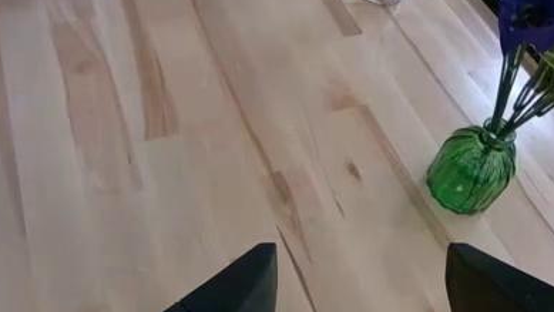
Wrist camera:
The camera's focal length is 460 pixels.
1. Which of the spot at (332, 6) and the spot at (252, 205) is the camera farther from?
My answer is the spot at (332, 6).
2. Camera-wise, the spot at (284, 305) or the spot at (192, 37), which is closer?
The spot at (284, 305), it seems.
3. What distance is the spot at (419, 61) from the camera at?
50.1 cm or so.
